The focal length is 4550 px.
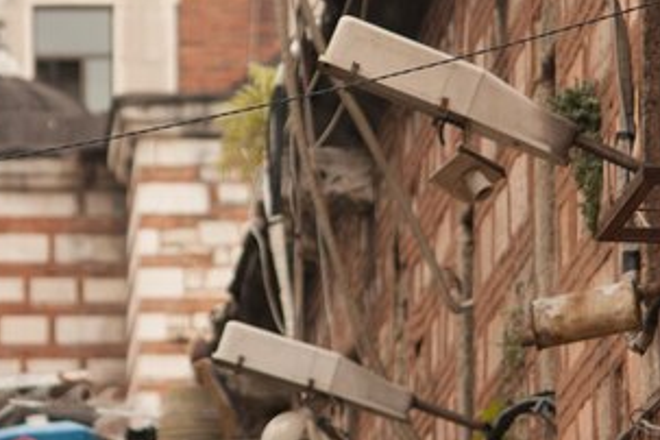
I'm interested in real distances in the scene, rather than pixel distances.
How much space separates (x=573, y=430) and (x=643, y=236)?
15.0 ft

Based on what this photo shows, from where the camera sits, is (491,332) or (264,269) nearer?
(491,332)

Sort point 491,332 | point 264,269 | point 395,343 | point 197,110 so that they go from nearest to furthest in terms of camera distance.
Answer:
1. point 491,332
2. point 395,343
3. point 264,269
4. point 197,110

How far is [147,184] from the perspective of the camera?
4587 cm

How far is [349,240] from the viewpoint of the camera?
27337 mm

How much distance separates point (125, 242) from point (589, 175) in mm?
31851

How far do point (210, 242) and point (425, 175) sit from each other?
23.2 m

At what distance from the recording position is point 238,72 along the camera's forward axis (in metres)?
46.3

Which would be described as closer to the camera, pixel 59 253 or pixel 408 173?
pixel 408 173

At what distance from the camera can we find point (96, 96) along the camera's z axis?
2300 inches

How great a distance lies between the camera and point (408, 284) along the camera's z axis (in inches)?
952

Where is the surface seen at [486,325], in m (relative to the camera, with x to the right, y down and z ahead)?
(0.71, 0.48, 20.50)

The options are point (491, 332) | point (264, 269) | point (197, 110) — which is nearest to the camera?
point (491, 332)

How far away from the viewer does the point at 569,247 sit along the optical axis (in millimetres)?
17605

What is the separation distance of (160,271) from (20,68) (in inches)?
495

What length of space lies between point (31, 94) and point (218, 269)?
5.88 meters

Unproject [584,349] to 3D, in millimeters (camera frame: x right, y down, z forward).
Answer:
(958, 487, 17113)

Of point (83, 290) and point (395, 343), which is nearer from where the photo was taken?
point (395, 343)

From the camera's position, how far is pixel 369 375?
2096 centimetres

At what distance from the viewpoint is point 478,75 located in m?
15.3

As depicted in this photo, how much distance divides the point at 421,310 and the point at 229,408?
8.67 meters

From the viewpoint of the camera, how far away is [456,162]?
656 inches

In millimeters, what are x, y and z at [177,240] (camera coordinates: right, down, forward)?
(-1534, 208, 45754)
